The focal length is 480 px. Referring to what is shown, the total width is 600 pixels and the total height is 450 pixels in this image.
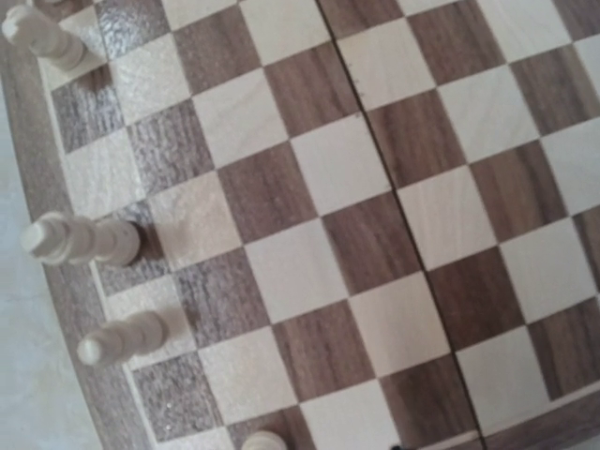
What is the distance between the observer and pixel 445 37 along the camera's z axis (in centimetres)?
16.9

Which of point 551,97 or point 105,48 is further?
point 105,48

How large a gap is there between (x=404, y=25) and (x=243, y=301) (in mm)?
120

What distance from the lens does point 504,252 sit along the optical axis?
162 millimetres

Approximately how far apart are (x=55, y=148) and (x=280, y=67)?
0.100m

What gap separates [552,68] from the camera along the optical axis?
16.4 cm

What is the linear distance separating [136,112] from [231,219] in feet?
0.194

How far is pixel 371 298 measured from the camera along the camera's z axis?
16.7 cm

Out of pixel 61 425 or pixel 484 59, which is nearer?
pixel 484 59

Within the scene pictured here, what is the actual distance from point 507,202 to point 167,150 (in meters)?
0.128

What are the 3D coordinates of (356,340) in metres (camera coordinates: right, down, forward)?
(0.022, 0.041, 0.167)

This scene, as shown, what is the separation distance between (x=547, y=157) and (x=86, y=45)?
191mm

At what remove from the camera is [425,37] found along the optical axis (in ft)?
0.559

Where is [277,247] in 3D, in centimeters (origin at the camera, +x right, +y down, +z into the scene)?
(-0.6, 0.8, 17.2)

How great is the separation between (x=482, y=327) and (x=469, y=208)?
43 mm

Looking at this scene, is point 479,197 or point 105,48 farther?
point 105,48

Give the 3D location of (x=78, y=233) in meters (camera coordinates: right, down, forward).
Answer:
(-0.067, 0.003, 0.139)

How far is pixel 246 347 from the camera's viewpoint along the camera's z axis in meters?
0.172

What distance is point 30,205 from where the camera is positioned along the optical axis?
188 mm

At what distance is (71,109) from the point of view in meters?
0.187

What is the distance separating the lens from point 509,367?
0.159m
